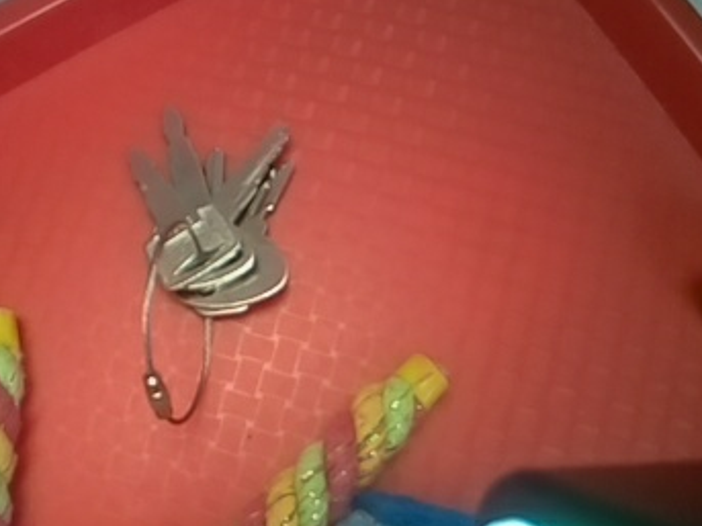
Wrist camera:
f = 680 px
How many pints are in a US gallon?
8 pints
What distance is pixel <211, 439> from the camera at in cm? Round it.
18 centimeters
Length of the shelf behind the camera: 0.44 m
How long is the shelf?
0.44 m
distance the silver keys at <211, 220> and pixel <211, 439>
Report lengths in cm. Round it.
6 centimeters
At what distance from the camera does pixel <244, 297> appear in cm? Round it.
18 centimeters
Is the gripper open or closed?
I can't tell, because the gripper's jaws aren't clearly visible.
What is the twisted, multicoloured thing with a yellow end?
A piece of rope
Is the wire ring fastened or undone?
The wire ring looks fastened into a loop.
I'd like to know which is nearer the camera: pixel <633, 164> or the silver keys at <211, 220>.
The silver keys at <211, 220>
